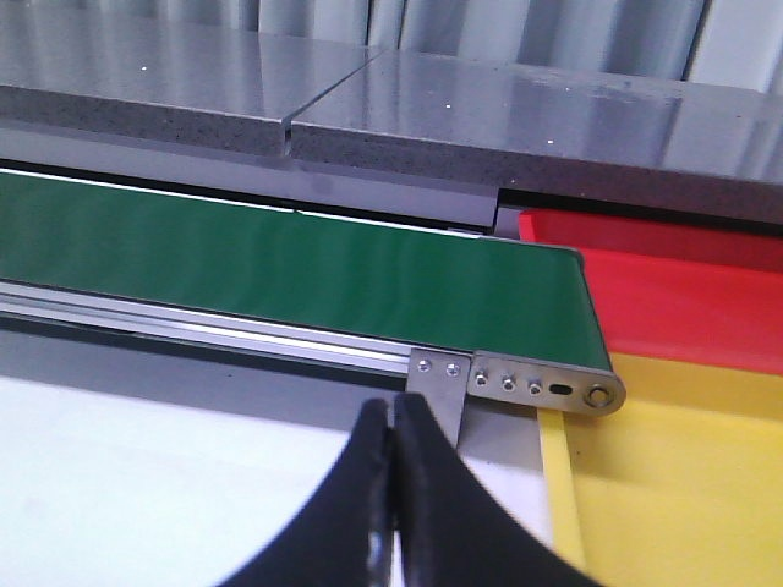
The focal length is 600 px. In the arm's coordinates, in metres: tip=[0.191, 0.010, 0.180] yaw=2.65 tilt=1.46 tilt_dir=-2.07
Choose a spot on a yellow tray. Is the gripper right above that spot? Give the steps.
Yellow tray: pixel (667, 486)
Going straight down, the gripper lands: below the picture
Offset right in the picture: about 0.164 m
Offset up in the picture: about 0.163 m
Picture right, in the arm's axes = (cos(yaw), sin(yaw)) = (cos(2.65), sin(2.65)) = (-0.882, 0.472)
Picture up, in the arm's axes = (-sin(yaw), cos(yaw)) = (-0.472, -0.882)
Move = offset right * picture right + offset up * picture up = 0.164 * (-0.882, 0.472) + 0.163 * (-0.472, -0.882) = (-0.222, -0.066) m
Goal = tip + move = (0.191, 0.010) + (-0.222, -0.066) = (-0.031, -0.056) m
Distance to move = sqrt((-0.222)^2 + (-0.066)^2) = 0.232 m
Lined up (within 0.02 m)? 0.232 >= 0.02, so no
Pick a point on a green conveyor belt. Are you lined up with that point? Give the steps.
Green conveyor belt: pixel (291, 268)
Going straight down, the gripper lands: below the picture
Offset right in the picture: about -0.060 m
Offset up in the picture: about 0.260 m
Picture right, in the arm's axes = (cos(yaw), sin(yaw)) = (cos(2.65), sin(2.65)) = (-0.882, 0.472)
Picture up, in the arm's axes = (-sin(yaw), cos(yaw)) = (-0.472, -0.882)
Move = offset right * picture right + offset up * picture up = -0.060 * (-0.882, 0.472) + 0.260 * (-0.472, -0.882) = (-0.070, -0.258) m
Goal = tip + move = (0.191, 0.010) + (-0.070, -0.258) = (0.121, -0.248) m
Distance to move = sqrt((-0.070)^2 + (-0.258)^2) = 0.267 m
Lined up (within 0.02 m)? 0.267 >= 0.02, so no
